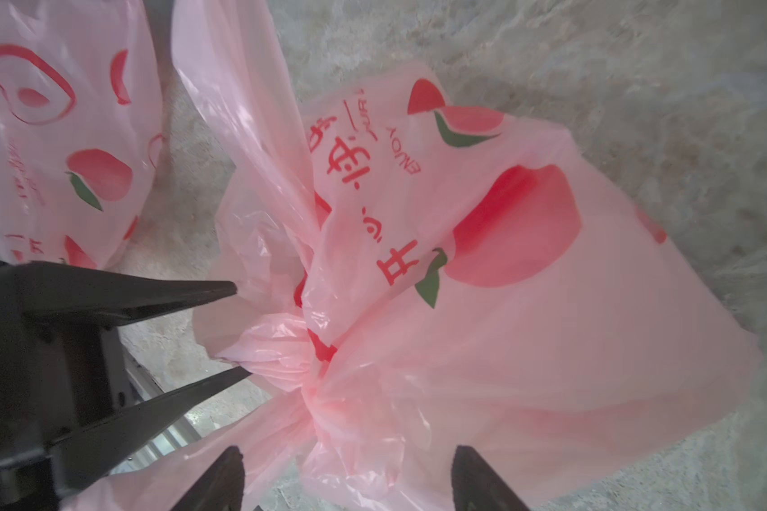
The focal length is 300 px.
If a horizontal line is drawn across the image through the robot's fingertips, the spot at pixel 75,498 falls below it.
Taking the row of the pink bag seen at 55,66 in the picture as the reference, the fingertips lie below it.
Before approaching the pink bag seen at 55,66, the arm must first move 0.291 meters left and 0.135 meters up.
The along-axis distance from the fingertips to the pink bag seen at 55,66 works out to 0.292 meters.
